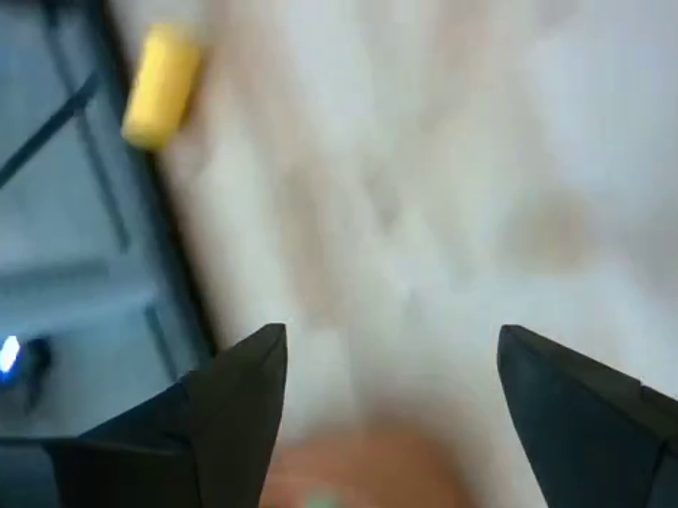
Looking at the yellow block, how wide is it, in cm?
~3.1 cm.
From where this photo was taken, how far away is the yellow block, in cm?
~26.8 cm.
